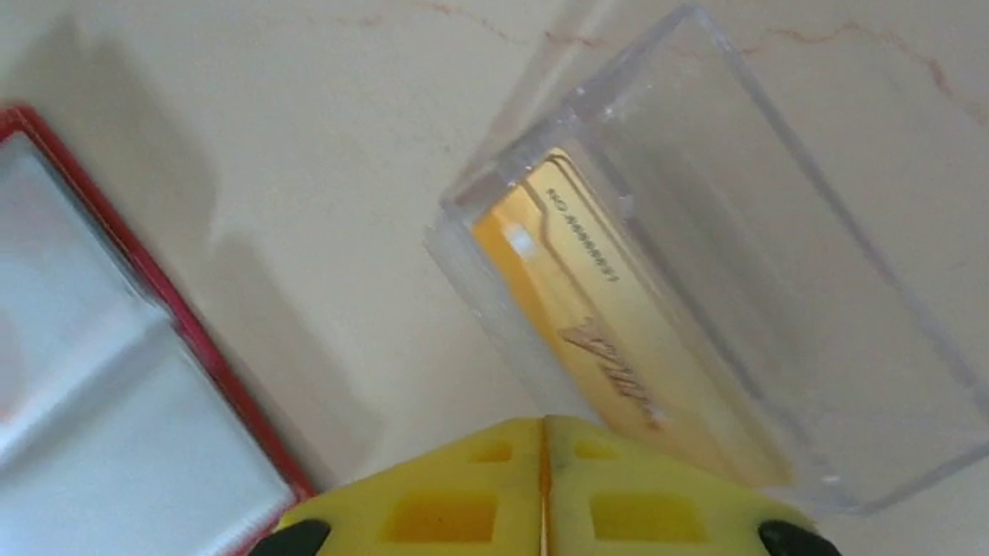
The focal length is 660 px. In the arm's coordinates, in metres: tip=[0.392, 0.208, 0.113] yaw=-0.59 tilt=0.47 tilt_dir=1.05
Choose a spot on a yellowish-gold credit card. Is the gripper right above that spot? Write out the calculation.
Yellowish-gold credit card: at (590, 299)
Going straight down, the gripper lands at: (554, 351)
Gap right in the picture ≈ 0.009 m
Gap up in the picture ≈ 0.014 m
Picture right, in the arm's axes = (cos(yaw), sin(yaw)) = (cos(-0.59), sin(-0.59)) = (0.831, -0.556)
Picture up, in the arm's axes = (-sin(yaw), cos(yaw)) = (0.556, 0.831)
Move = gap right × picture right + gap up × picture up = 0.009 × (0.831, -0.556) + 0.014 × (0.556, 0.831) = (0.015, 0.007) m
Target = tip + move = (0.392, 0.208) + (0.015, 0.007) = (0.407, 0.215) m
Distance to move = √(0.015² + 0.007²) = 0.017 m
Lined up (within 0.02 m)? 0.017 < 0.02, so yes
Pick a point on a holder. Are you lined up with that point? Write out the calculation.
Holder: at (101, 400)
Going straight down, the gripper lands at: (554, 351)
Gap right in the picture ≈ -0.132 m
Gap up in the picture ≈ -0.021 m
Picture right, in the arm's axes = (cos(yaw), sin(yaw)) = (cos(-0.59), sin(-0.59)) = (0.831, -0.556)
Picture up, in the arm's axes = (-sin(yaw), cos(yaw)) = (0.556, 0.831)
Move = gap right × picture right + gap up × picture up = -0.132 × (0.831, -0.556) + (-0.021) × (0.556, 0.831) = (-0.121, 0.056) m
Target = tip + move = (0.392, 0.208) + (-0.121, 0.056) = (0.271, 0.264) m
Distance to move = √((-0.121)² + 0.056²) = 0.133 m
Lined up (within 0.02 m)? 0.133 ≥ 0.02, so no
